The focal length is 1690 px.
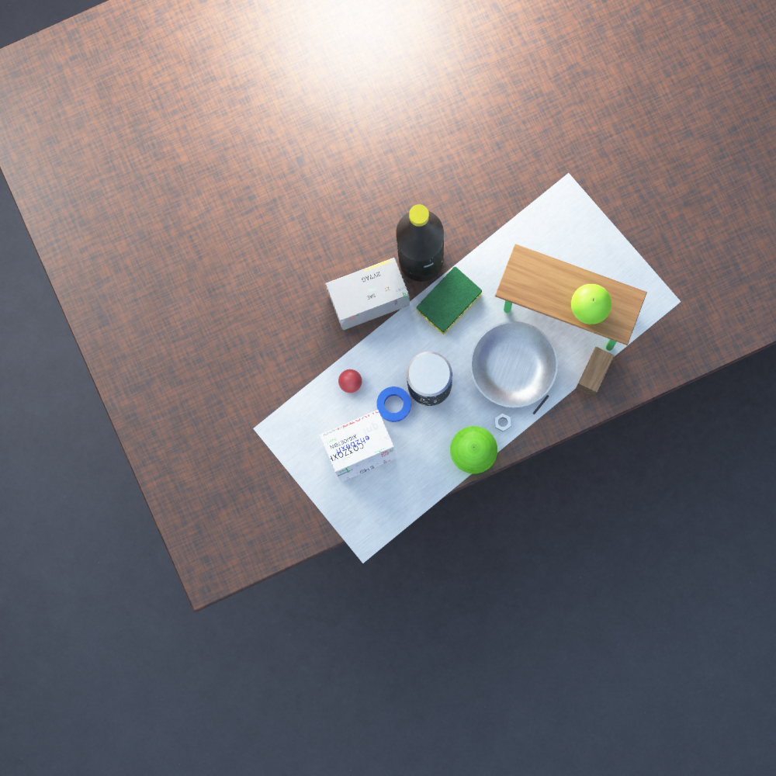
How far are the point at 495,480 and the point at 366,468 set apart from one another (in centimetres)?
101.2

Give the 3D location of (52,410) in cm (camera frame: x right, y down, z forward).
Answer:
(-75.4, 5.0, 380.1)

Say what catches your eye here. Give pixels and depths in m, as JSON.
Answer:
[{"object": "can", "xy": [429, 378], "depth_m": 2.723}, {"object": "block", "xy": [594, 372], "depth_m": 2.775}]

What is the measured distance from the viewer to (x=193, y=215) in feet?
9.484

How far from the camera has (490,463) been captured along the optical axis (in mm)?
2757

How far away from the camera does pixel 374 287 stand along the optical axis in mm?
2775

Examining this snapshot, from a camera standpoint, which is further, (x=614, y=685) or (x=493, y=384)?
(x=614, y=685)

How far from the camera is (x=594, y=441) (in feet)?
12.311

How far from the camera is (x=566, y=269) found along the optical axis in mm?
2740

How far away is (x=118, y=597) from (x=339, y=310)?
1.239 m

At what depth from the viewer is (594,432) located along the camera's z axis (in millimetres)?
3756

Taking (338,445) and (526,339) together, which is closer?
(338,445)

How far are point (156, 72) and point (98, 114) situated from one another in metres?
0.124

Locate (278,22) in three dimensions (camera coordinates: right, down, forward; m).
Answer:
(-0.190, -0.635, 2.940)

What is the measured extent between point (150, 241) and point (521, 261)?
2.098 ft

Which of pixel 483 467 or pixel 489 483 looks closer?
pixel 483 467

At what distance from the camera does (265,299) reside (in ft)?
9.396

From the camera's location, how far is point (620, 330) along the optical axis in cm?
272.1
